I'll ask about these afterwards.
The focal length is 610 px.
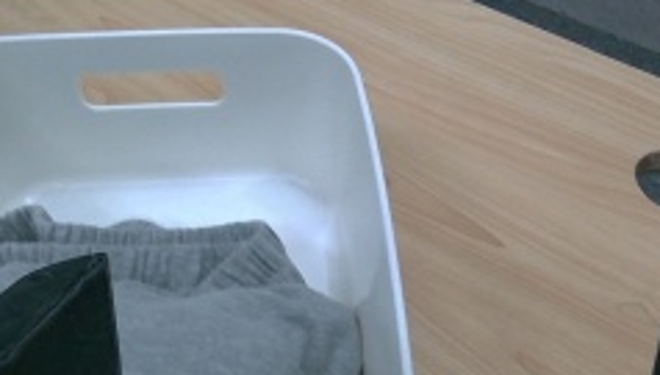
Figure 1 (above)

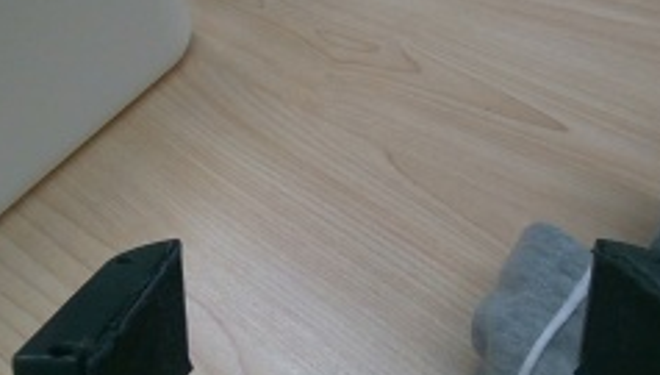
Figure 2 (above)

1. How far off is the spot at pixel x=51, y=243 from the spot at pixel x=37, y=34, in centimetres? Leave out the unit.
8.3
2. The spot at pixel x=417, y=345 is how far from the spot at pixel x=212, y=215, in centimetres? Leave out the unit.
10.0
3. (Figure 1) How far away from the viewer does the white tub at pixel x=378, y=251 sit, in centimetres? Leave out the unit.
21.9
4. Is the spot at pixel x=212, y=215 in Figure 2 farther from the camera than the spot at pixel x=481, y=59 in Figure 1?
nope
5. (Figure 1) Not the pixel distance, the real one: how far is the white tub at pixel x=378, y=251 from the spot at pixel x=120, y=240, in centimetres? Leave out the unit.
12.7
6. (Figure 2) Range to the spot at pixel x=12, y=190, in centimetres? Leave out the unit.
25.7
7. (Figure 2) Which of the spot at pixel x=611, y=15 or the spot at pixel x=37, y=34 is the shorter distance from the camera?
spot at pixel x=37, y=34
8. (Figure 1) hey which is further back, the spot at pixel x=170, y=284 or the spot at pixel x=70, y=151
spot at pixel x=70, y=151
